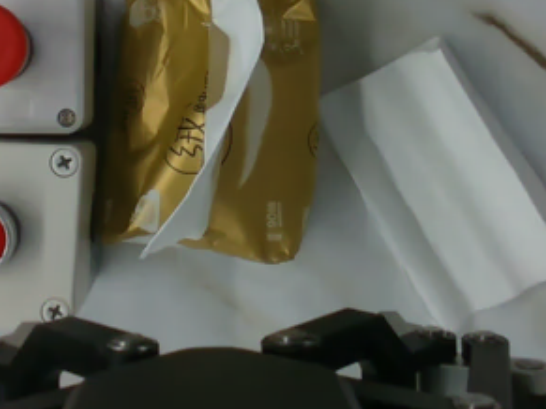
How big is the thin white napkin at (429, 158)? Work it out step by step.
True size ≈ 12.9 cm
Opposite edges: (374, 72), (517, 295)
Size in the image = √((517 - 374)² + (295 - 72)²) = 265 px
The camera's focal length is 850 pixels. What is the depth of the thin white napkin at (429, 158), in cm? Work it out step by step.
Depth = focal length × true size / size in the image = 850 × 12.9 / 265 = 41.4 cm
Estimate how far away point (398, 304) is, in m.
0.422
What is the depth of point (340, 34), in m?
0.424
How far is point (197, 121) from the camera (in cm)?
36.3
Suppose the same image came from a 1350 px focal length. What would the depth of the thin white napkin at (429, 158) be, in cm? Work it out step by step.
Depth = focal length × true size / size in the image = 1350 × 12.9 / 265 = 65.7 cm
